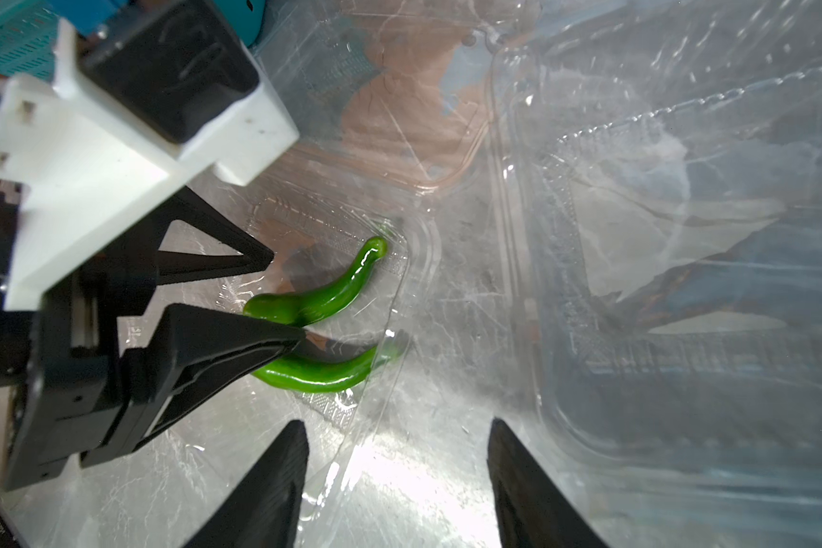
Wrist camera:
(1) Is 2 inches more than the distance from the fingertips to the curved pepper seen at x=295, y=373?
Solution: No
